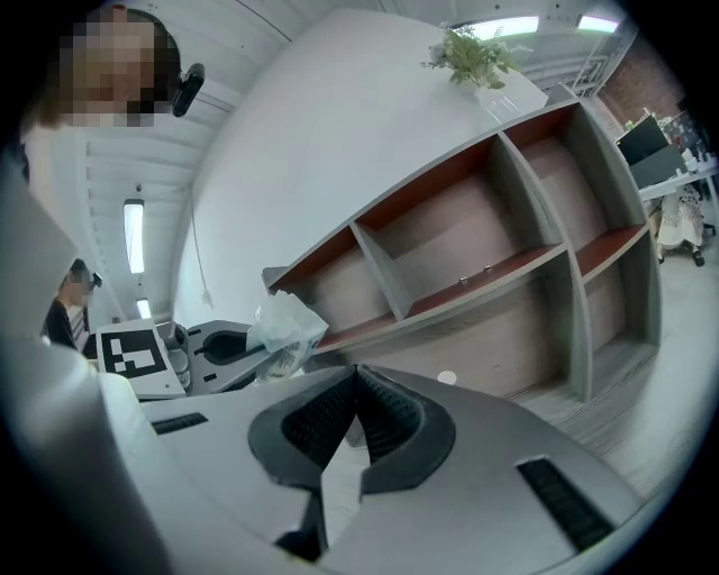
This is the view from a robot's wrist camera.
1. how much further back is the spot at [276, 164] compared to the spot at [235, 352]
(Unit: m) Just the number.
0.381
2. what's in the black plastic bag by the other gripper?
The bag is whitish, not black; contents unclear.
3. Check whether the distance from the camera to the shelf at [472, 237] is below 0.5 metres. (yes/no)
yes
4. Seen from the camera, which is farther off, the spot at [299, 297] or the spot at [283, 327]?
spot at [299, 297]
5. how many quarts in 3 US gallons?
12 quarts
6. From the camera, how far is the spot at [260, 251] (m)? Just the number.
0.661
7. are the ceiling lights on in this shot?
Yes, several ceiling light fixtures are lit.
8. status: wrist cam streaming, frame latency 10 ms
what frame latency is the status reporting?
The reported frame latency is 10 ms.
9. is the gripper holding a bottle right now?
No, there's no bottle between the jaws.
